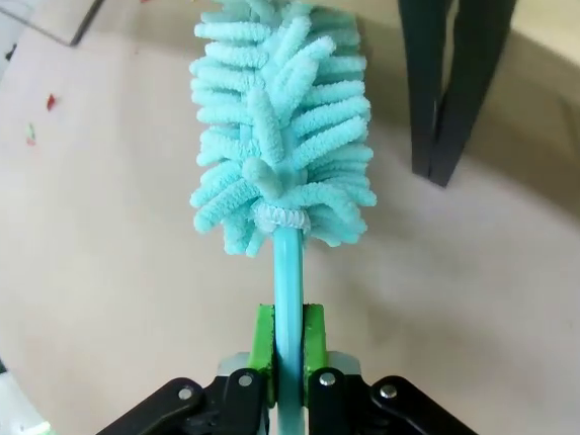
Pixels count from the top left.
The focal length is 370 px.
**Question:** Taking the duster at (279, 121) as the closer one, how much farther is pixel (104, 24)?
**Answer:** 21.9cm.

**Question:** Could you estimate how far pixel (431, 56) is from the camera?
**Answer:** Looks like 8.4cm.

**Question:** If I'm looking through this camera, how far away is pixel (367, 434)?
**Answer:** 8.8cm from the camera.

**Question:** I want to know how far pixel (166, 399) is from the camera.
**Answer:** 8.6cm or so.

